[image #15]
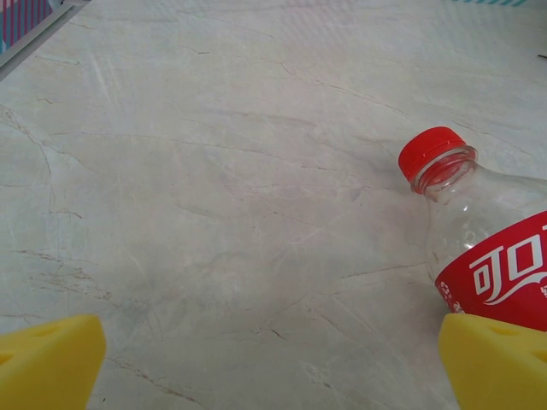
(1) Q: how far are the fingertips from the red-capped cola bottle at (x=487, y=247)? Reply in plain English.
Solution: 3.1 inches.
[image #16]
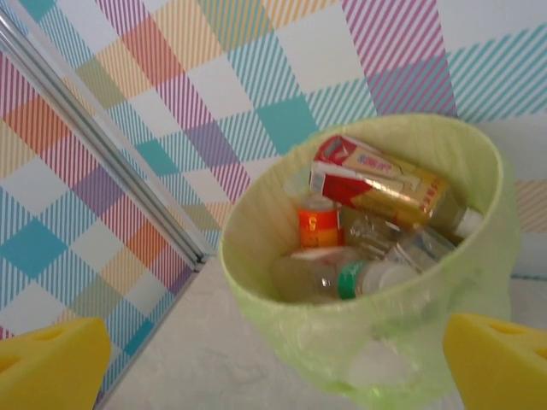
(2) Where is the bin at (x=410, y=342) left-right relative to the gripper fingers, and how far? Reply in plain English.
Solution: Close to 3.8 inches right.
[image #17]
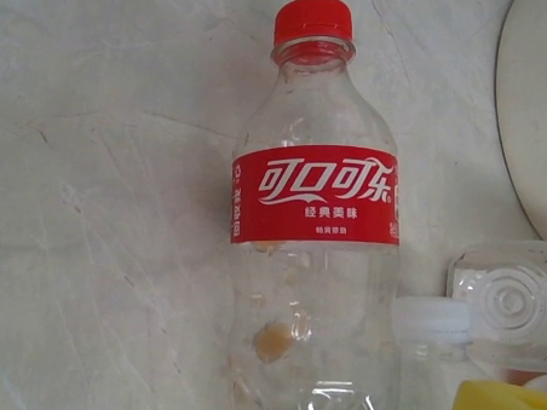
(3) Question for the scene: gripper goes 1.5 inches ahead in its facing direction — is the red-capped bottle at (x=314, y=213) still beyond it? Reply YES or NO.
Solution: YES.
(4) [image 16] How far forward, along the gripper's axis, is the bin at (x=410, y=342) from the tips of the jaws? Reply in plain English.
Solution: 3.9 inches in the pointing direction.
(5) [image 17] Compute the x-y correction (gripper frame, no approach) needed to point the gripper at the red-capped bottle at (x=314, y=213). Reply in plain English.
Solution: Jog 1.3 inches right and 0.4 inches up.
